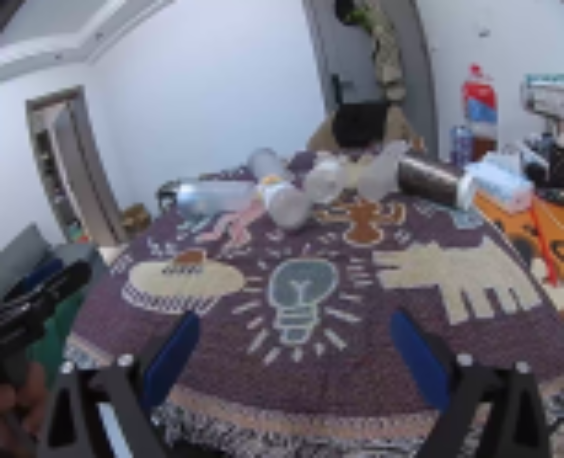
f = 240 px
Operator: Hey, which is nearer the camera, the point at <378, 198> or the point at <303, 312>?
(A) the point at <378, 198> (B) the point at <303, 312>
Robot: (B)
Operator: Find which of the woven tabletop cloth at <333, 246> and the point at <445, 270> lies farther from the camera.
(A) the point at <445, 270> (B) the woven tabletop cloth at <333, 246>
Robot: (B)
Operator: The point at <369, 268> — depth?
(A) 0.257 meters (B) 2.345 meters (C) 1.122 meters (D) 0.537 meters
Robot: (A)
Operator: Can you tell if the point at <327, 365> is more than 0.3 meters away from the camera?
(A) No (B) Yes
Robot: (A)
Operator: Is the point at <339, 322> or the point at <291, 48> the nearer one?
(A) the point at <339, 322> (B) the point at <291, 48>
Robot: (A)
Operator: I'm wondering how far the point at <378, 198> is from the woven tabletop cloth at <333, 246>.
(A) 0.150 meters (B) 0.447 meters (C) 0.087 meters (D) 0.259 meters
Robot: (A)
